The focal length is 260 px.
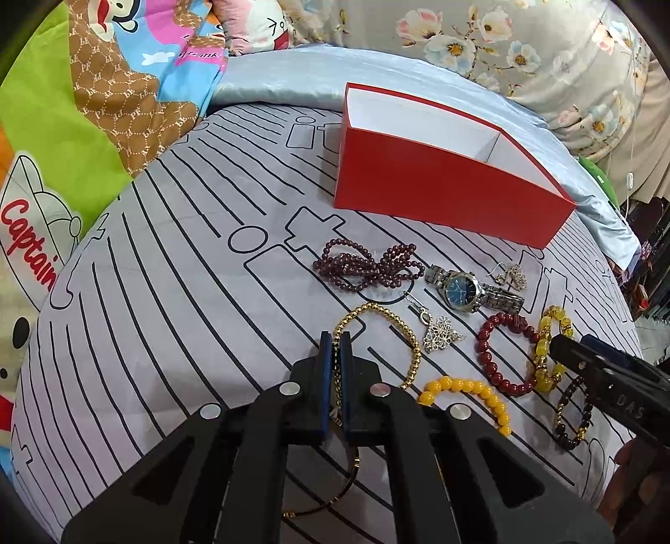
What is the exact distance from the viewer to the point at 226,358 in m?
0.11

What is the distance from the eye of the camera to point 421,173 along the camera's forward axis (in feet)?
0.52

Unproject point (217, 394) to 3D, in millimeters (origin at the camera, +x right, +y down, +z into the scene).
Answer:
(-55, 57, 102)

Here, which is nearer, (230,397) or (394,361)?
(230,397)

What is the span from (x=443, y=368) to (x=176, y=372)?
14.0 cm

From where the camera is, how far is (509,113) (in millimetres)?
677

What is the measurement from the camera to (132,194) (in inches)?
6.73

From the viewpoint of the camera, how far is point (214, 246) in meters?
0.15

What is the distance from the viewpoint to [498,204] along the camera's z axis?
17.1cm

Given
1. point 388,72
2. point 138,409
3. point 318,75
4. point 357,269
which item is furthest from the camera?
point 388,72

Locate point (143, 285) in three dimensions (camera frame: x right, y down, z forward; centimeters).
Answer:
(-11.7, 0.8, 12.6)

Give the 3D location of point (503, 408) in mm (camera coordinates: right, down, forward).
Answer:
(96, 77, 108)

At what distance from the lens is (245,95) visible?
0.992ft

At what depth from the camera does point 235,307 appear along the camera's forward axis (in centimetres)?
13.0

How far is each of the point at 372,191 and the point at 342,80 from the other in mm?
328

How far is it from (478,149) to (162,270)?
39.5cm

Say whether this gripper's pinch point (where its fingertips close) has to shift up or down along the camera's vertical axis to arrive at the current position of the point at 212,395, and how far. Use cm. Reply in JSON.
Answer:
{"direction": "down", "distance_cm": 2.3}

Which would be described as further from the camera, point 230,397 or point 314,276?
point 314,276

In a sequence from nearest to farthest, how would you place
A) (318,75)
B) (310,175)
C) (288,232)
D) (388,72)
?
(288,232) < (310,175) < (318,75) < (388,72)

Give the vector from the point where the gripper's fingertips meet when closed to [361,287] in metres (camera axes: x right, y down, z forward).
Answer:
(0.015, -0.026, 0.017)

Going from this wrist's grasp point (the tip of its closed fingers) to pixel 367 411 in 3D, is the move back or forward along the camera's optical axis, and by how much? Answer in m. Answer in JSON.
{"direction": "back", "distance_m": 0.062}

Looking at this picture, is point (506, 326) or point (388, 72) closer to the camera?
point (506, 326)

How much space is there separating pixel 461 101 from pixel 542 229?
1.584 ft

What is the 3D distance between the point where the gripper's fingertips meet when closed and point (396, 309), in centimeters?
4.1

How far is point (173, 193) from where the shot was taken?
0.18m

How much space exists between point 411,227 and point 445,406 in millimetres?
128

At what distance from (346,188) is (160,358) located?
0.16m
